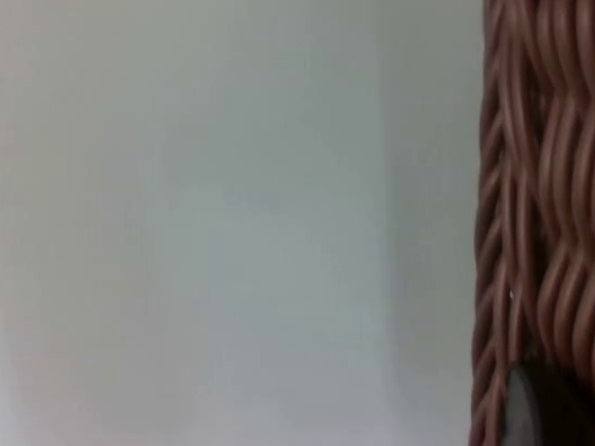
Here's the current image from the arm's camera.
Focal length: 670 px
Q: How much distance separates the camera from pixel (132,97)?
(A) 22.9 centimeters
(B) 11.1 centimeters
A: A
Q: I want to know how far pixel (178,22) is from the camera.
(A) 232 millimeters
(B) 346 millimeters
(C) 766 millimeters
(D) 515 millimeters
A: A
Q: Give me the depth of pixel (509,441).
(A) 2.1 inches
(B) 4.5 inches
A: B
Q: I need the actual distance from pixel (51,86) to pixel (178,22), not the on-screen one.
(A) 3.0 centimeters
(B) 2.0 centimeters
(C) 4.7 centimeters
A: C
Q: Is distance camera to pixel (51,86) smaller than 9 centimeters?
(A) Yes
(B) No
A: B
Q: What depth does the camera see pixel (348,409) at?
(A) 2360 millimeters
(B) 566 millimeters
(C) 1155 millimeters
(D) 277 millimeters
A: D
